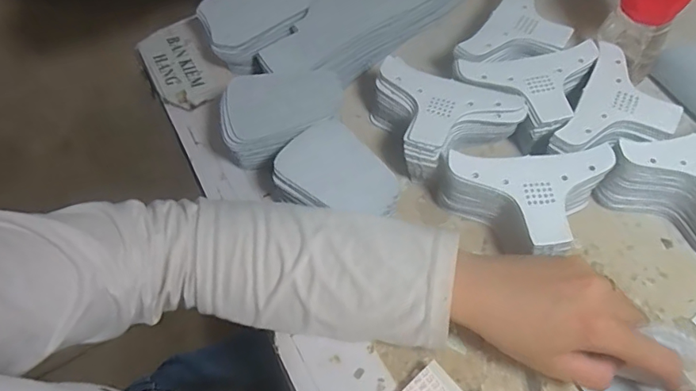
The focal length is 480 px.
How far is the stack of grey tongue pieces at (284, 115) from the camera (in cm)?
42.2
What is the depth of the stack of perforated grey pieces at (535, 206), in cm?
36.9
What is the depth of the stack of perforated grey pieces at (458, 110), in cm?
42.3
